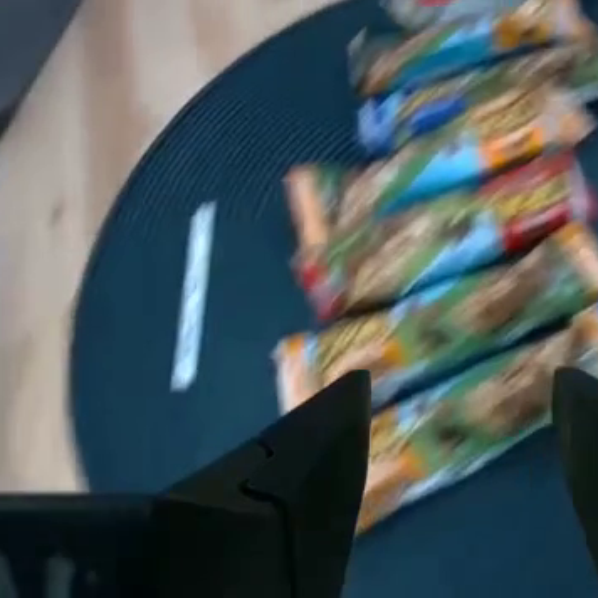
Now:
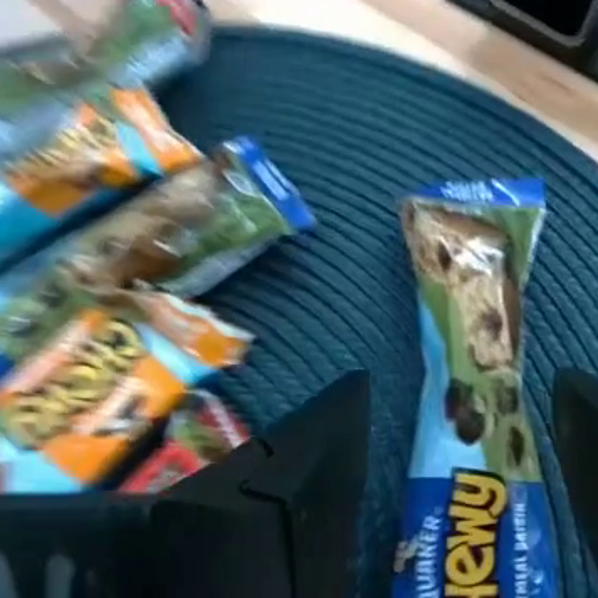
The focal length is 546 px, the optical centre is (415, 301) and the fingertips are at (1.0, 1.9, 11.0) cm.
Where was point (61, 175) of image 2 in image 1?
[515, 27]
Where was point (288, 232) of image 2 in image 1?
out of view
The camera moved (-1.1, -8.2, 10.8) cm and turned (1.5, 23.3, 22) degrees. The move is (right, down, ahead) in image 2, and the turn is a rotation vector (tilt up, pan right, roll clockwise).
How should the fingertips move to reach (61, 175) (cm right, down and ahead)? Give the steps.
In image 1: (515, 27)
Lens distortion: small
Corrected for the turn = (515, 27) rotated by (-1.5, -23.3, -22) degrees = (182, 57)
Disparity in x = 182 - 61 = 121 px
Pixels from centre = 182 - 415 = -233 px
Depth = (focal length × move right - pixels from centre × move ahead) / disparity = (546 × (-1.1) - (-233) × 10.8) / 121 = (-600.6 - (-2516.4)) / 121 = 1915.8 / 121 = 15.8 cm
Right of the camera ≈ -10.4 cm
Down from the camera ≈ -3.7 cm
From the fingertips = (right, down, depth) - fingertips = (-10.4, -3.7, 15.8) - (1.0, 1.9, 11.0) = (-11.4, -5.6, 4.8) cm
Between the fingers? no
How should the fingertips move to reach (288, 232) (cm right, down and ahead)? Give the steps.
In image 1: out of view, so can't triangulate
Depth ≈ 15.1 cm
Right of the camera = (x - centre x) × depth / focal length = (288 - 415) × 15.1 / 546 = -3.5 cm
Down from the camera = (y - centre y) × depth / focal length = (232 - 301) × 15.1 / 546 = -1.9 cm
From the fingertips = (right, down, depth) - fingertips = (-3.5, -1.9, 15.1) - (1.0, 1.9, 11.0) = (-4.5, -3.8, 4.1) cm
Between the fingers? no
